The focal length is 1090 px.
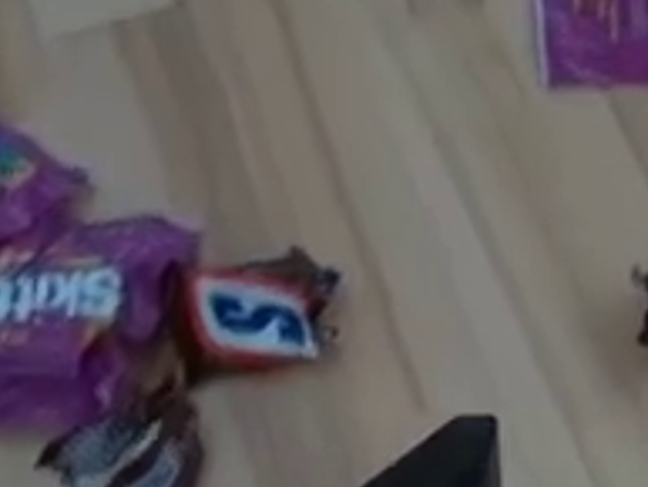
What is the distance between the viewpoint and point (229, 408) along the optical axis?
0.321 metres

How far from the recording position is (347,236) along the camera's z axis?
0.337 m

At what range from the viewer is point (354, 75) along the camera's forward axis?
1.173 ft

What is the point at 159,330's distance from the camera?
0.319 metres

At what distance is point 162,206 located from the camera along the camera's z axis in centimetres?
34.5

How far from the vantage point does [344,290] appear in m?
0.331

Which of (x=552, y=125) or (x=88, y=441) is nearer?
(x=88, y=441)

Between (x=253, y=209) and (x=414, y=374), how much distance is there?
70 millimetres

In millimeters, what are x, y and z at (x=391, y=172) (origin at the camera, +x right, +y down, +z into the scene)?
(22, -22, 344)

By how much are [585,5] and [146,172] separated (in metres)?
0.151

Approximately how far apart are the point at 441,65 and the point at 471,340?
0.305 ft

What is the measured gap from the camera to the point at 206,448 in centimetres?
31.7

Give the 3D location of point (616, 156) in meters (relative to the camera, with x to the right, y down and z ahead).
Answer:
(0.093, -0.028, 0.341)

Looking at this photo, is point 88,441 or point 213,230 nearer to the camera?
point 88,441

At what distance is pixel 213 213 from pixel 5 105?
72mm

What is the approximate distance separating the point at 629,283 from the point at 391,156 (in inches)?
3.31

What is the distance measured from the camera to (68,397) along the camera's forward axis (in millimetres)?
310

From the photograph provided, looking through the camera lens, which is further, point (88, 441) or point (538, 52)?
point (538, 52)

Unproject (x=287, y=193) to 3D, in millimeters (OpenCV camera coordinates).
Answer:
(-10, -15, 344)

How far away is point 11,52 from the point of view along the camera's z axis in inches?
14.45

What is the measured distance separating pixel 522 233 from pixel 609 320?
0.125ft
